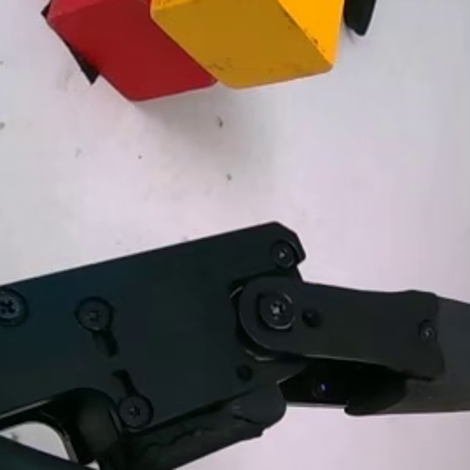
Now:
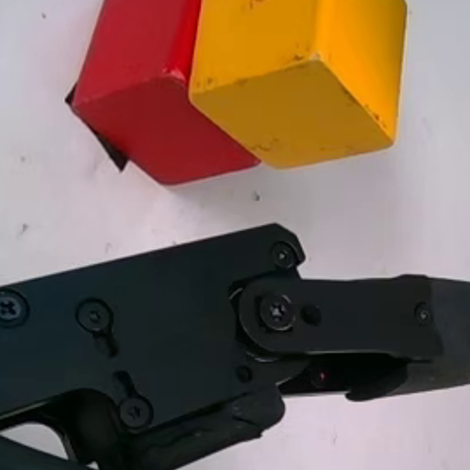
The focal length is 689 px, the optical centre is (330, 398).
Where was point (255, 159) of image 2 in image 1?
[212, 78]
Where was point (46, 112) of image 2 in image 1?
[22, 22]
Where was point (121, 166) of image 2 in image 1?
[92, 79]
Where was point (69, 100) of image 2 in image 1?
[44, 13]
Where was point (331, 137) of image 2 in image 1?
[277, 58]
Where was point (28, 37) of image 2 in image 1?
out of view
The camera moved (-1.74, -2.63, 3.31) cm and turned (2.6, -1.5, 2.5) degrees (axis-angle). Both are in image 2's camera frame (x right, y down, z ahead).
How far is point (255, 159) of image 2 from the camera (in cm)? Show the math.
In image 1: (212, 78)
Lens distortion: small
Without the rotation = (212, 78) rotated by (-2.6, 1.5, -2.5) degrees = (220, 121)
Disparity in y = 121 - 159 = -38 px
Pixels from centre = 121 - 398 = -277 px
Depth = (focal length * move down - pixels from centre * move ahead) / disparity = (689 * (-2.63) - (-277) * 3.31) / (-38) = (-1812.07 - (-916.87)) / (-38) = -895.2 / (-38) = 23.6 cm
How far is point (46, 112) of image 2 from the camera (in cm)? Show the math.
In image 1: (22, 22)
Lens distortion: too large to triangulate
Estimated depth ≈ 21.6 cm
